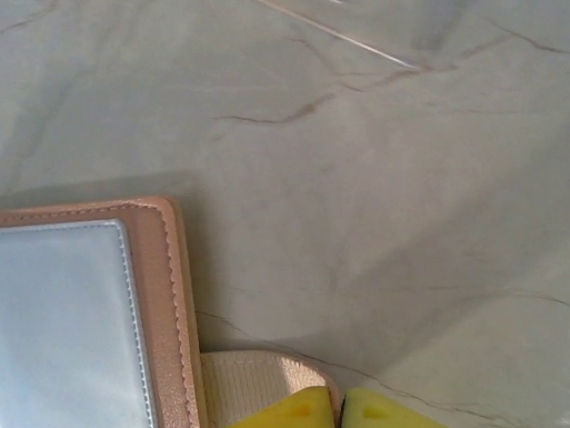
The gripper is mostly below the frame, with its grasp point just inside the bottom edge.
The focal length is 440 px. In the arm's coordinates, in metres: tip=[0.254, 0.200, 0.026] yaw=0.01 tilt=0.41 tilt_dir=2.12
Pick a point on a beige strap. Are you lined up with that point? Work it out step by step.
Beige strap: at (253, 376)
Going straight down, the gripper lands at: (350, 383)
Error right in the picture ≈ -0.025 m
Error up in the picture ≈ 0.000 m
Picture right, in the arm's axes = (cos(yaw), sin(yaw)) = (cos(0.01), sin(0.01)) = (1.000, 0.010)
Picture up, in the arm's axes = (-sin(yaw), cos(yaw)) = (-0.010, 1.000)
Move = error right × picture right + error up × picture up = -0.025 × (1.000, 0.010) + 0.000 × (-0.010, 1.000) = (-0.025, 0.000) m
New position = tip + move = (0.254, 0.200) + (-0.025, 0.000) = (0.229, 0.200) m
Length of the move = √((-0.025)² + 0.000²) = 0.025 m
Lined up (within 0.02 m)? 0.025 ≥ 0.02, so no
